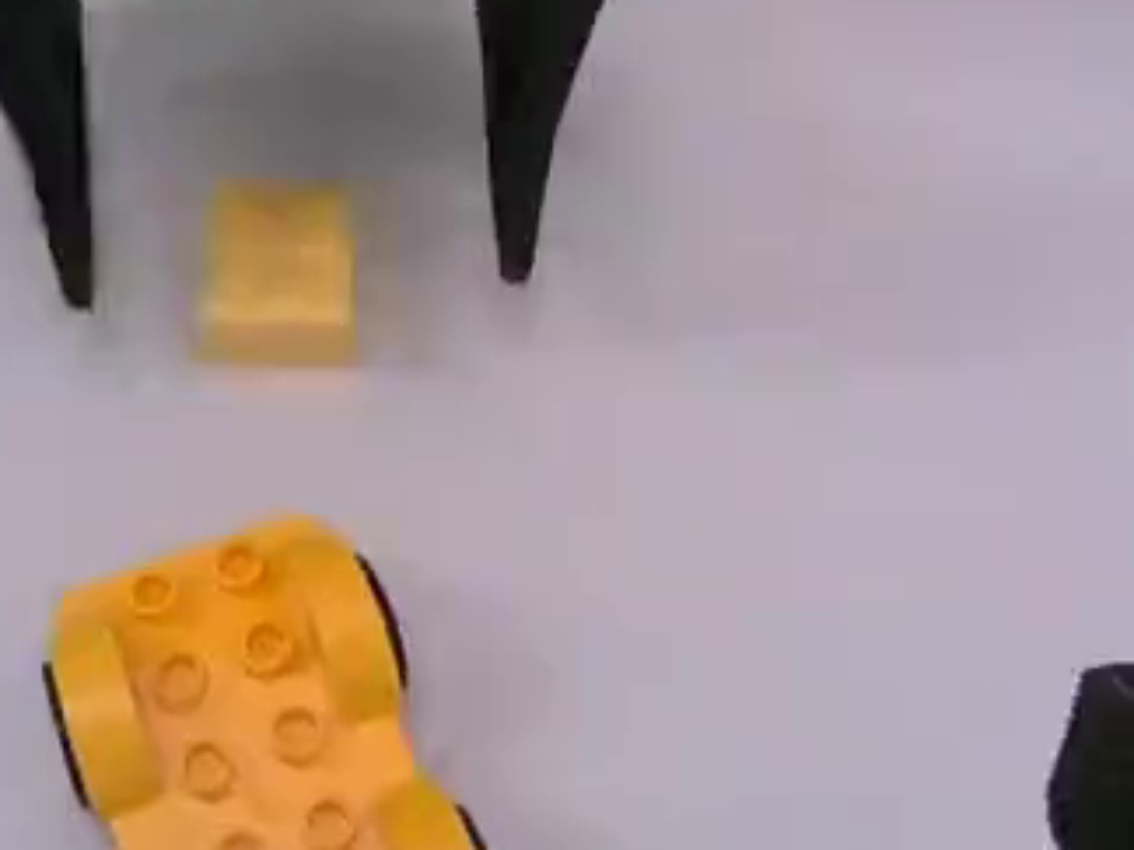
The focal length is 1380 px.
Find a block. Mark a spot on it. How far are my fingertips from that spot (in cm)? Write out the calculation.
Where the fingertips would meet: at (413, 753), depth: about 9.5 cm
Block: at (278, 306), depth: about 28.8 cm
Ahead = object depth - fingertip depth = 28.8 - 9.5 = 19.3 cm
Right of the fingertips: about -2.7 cm
Down from the fingertips: about -2.3 cm
Distance = sqrt(ahead^2 + right^2 + down^2) = sqrt(19.3^2 + (-2.7)^2 + (-2.3)^2) = 19.6 cm
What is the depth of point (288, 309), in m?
0.29
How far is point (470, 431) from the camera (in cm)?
29.2
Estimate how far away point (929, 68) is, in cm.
36.2
